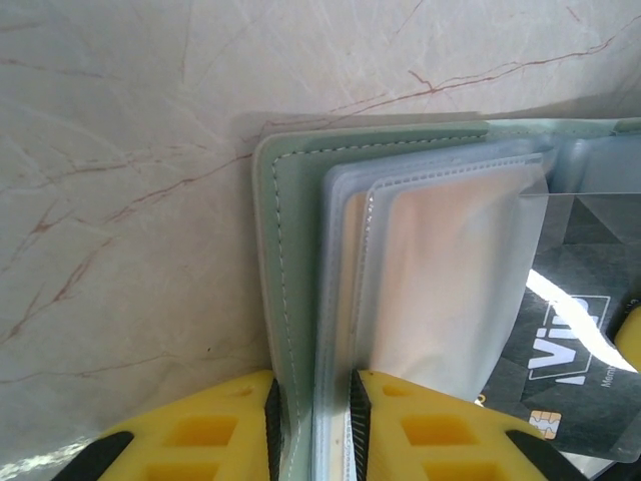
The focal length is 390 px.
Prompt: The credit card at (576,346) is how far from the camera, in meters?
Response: 0.110 meters

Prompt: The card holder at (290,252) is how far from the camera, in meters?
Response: 0.078 meters

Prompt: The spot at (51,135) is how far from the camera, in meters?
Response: 0.055 meters

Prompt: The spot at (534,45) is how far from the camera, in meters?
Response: 0.092 meters

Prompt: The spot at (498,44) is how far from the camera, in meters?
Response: 0.086 meters

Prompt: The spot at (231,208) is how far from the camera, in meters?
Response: 0.072 meters

